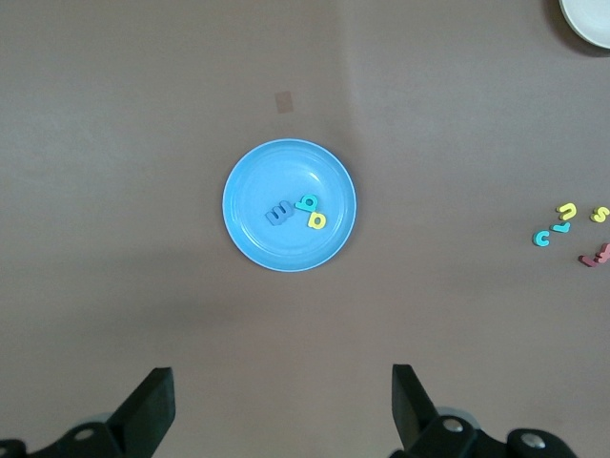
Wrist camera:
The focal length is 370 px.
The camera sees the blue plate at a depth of 55.9cm.
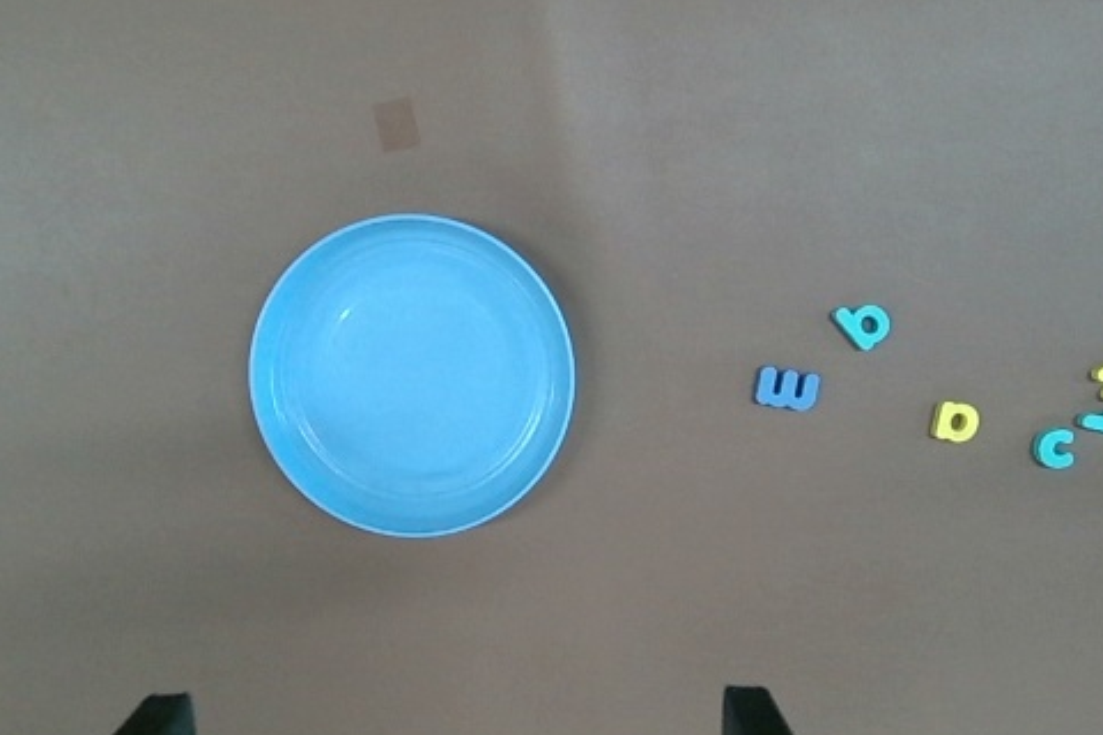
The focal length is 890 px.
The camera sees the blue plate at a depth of 55.8cm.
